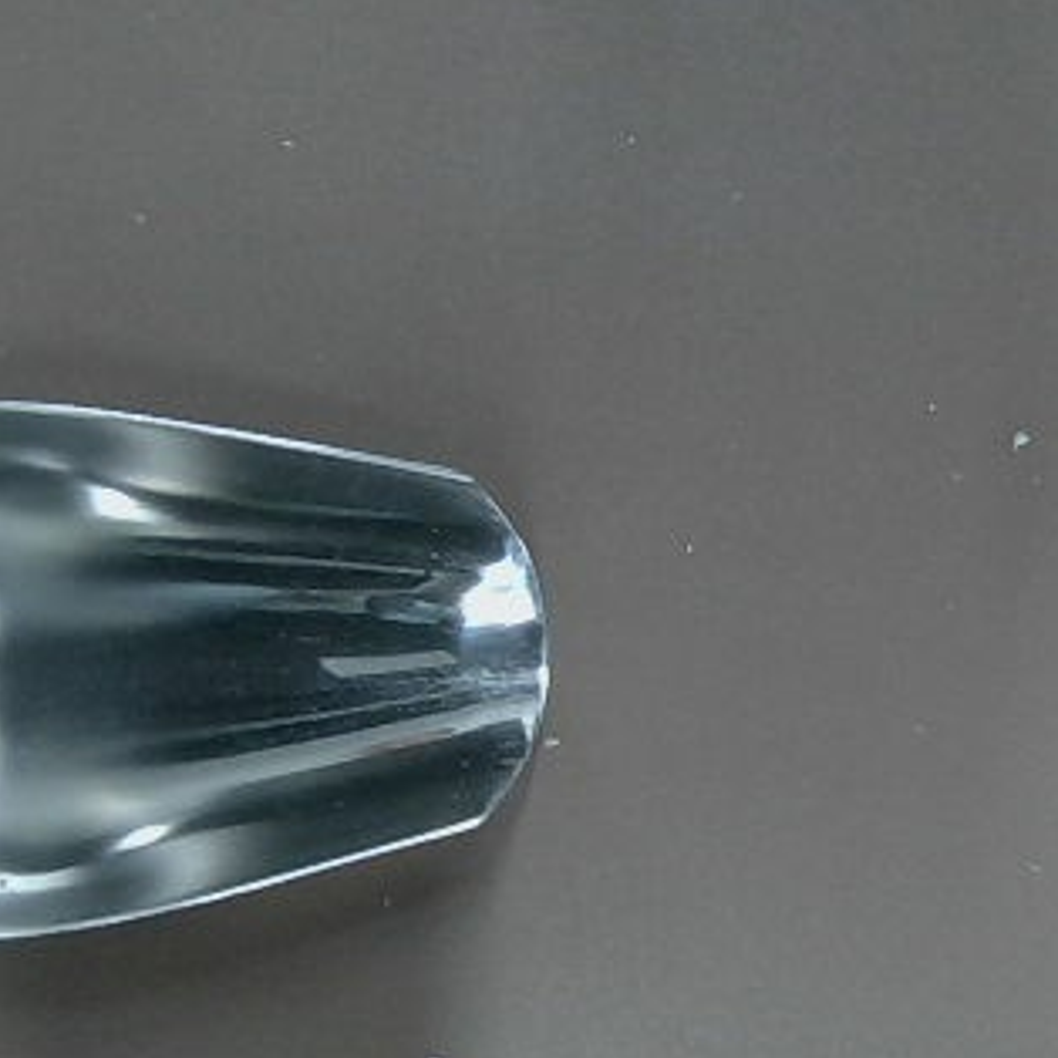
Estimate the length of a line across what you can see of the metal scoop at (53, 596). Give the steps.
Actual span ≈ 10.1 cm
Opposite edges: (53, 406), (53, 931)
Span in the image = 931 - 406 = 525 px
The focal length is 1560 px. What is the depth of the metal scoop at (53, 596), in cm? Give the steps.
Distance from the camera = focal length * actual span / span in the image = 1560 * 10.1 / 525 = 30.0 cm
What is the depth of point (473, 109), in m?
0.318
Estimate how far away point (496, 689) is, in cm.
32.2
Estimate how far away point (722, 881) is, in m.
0.329
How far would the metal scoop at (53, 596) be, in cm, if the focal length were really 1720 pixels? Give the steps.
Distance from the camera = focal length * actual span / span in the image = 1720 * 10.1 / 525 = 33.1 cm
